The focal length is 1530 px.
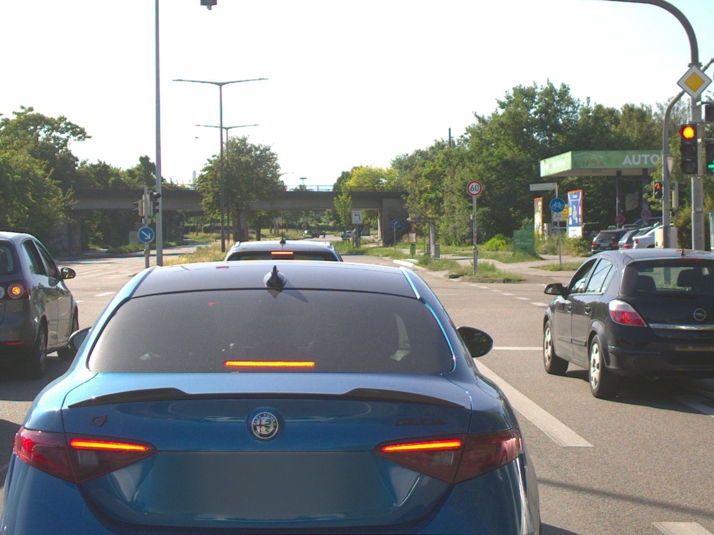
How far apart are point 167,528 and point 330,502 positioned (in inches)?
19.4

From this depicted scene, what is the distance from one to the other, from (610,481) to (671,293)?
495cm

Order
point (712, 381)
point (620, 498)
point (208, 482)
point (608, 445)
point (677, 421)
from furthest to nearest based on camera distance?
point (712, 381) > point (677, 421) > point (608, 445) > point (620, 498) > point (208, 482)

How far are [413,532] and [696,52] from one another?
2117cm

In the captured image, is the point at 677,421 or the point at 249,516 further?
the point at 677,421

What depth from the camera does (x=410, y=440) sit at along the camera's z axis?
4521 millimetres

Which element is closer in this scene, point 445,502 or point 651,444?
point 445,502

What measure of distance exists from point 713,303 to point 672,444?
9.63 ft

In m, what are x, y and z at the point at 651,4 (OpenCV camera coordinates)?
(4.75, -4.22, 24.69)

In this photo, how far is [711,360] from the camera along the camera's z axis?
45.9 feet

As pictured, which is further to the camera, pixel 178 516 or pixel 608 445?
pixel 608 445

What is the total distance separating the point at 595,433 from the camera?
40.2ft

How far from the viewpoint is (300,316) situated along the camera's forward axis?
505cm

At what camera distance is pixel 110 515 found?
4631 mm

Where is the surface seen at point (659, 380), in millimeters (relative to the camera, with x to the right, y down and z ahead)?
(2811, 1045, 14269)

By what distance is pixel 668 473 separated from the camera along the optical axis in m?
10.1

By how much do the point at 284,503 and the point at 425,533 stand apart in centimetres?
44

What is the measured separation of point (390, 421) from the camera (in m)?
4.60

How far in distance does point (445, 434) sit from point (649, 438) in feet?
24.8

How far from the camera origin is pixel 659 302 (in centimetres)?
1408

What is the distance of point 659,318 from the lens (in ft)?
46.4

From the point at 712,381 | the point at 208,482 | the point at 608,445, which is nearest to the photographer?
the point at 208,482

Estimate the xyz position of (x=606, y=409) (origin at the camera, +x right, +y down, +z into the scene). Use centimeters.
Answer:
(226, 129, 1389)
